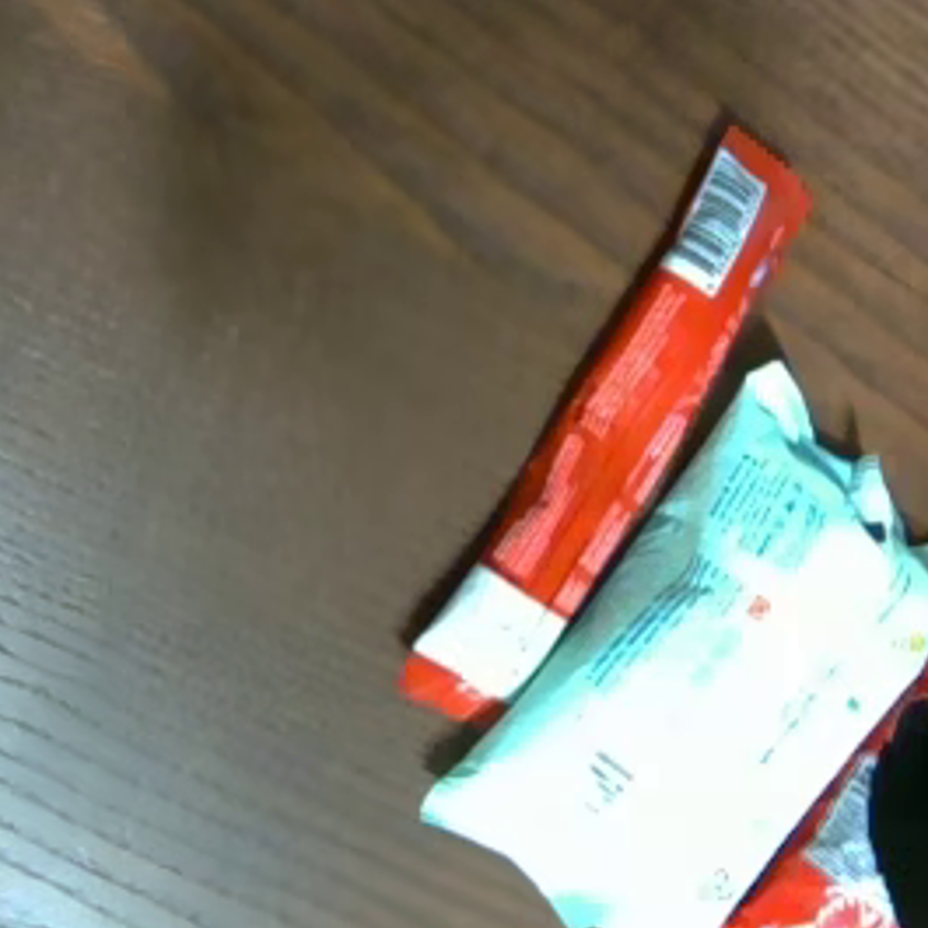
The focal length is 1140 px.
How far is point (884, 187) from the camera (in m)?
0.289
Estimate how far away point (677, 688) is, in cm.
25.8
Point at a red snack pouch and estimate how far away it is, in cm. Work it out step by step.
Location: (611, 446)
Opposite edges: (449, 712), (779, 162)
Apparent size = √((779 - 449)² + (712 - 162)²) = 641 px
Actual size ≈ 15.4 cm
Distance from the camera = focal length · actual size / apparent size = 1140 · 15.4 / 641 = 27.4 cm
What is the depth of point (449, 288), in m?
0.269
